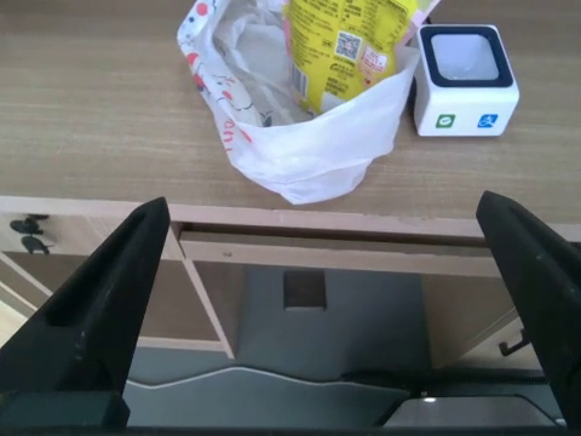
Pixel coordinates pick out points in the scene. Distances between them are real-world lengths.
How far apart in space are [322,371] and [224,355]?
0.250 meters

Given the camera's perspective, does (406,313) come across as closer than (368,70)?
No

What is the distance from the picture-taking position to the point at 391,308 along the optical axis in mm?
1075

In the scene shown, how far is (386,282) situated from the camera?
1117 mm

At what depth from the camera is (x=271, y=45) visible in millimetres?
503

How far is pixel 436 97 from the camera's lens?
0.395 metres

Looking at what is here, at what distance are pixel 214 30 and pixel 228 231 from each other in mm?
260

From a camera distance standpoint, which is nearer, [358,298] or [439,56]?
[439,56]

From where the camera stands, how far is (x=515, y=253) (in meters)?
0.107

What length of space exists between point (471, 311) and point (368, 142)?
0.588 meters

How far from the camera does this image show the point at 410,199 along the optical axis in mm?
393

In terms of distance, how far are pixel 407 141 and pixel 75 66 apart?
0.411 m

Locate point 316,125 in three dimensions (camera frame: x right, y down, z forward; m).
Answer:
(0.021, -0.074, 0.315)

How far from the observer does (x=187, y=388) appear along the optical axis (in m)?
0.945

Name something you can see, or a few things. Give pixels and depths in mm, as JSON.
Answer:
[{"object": "scanner", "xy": [464, 79], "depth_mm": 401}]

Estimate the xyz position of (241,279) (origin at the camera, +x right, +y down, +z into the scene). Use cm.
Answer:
(-12.9, 16.1, 103.1)

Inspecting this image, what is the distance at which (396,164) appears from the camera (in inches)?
16.27

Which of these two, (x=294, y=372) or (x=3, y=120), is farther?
(x=294, y=372)
